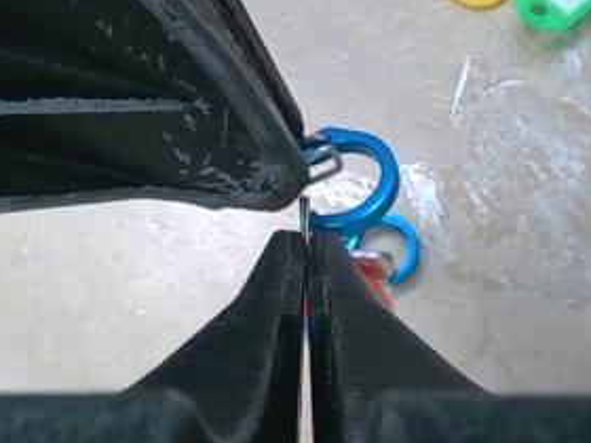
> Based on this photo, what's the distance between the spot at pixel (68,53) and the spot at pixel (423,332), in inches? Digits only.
6.2
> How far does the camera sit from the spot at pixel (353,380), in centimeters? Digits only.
8.1
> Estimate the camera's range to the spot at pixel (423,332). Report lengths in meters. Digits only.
0.246
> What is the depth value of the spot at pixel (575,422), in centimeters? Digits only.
3.3
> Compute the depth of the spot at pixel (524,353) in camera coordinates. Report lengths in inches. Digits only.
9.4
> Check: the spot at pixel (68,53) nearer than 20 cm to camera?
yes
